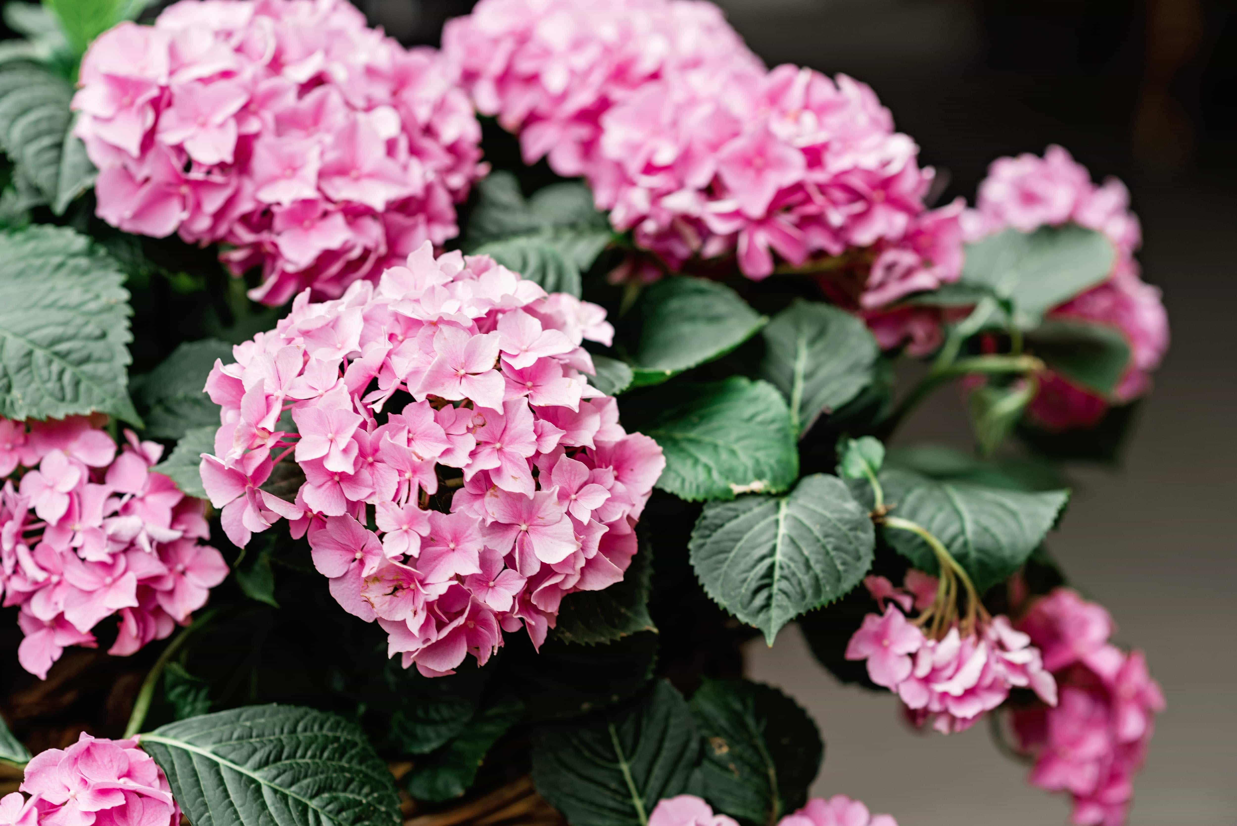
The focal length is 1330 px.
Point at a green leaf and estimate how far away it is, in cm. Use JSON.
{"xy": [970, 523], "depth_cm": 47.9}
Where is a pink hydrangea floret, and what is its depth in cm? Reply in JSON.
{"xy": [436, 453], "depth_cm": 38.8}
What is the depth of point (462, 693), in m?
0.460
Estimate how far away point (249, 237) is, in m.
0.479
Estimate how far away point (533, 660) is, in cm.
47.3
